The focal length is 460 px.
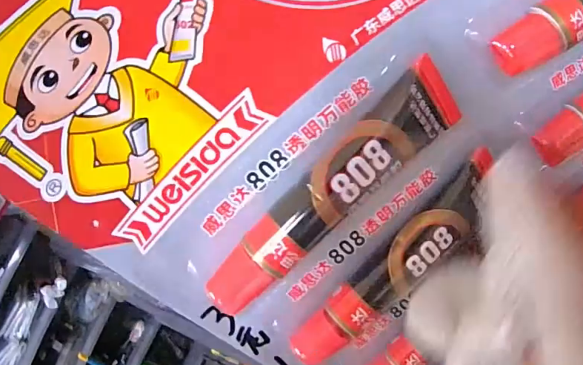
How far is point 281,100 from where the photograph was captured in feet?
0.47

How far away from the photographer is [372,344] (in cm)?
19.0

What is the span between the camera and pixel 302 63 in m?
0.14

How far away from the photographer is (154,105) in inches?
5.17

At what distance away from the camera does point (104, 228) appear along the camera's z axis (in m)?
0.14

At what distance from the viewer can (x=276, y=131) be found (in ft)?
0.48

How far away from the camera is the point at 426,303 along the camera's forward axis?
0.522 ft

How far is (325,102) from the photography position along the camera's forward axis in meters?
0.14

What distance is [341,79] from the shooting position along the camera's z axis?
143 millimetres
